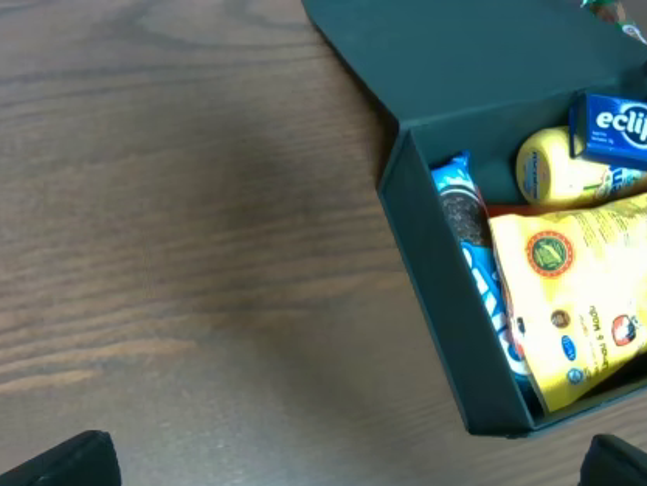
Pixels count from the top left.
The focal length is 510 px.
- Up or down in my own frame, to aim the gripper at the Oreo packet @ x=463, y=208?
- Down
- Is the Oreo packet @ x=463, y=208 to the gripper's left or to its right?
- Right
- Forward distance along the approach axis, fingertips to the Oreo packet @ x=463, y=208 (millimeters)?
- 236 millimeters
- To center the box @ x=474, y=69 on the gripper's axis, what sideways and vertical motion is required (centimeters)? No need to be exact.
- Right by 9 centimeters, up by 5 centimeters
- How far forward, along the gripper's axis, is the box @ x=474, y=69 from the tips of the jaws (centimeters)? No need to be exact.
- 29 centimeters
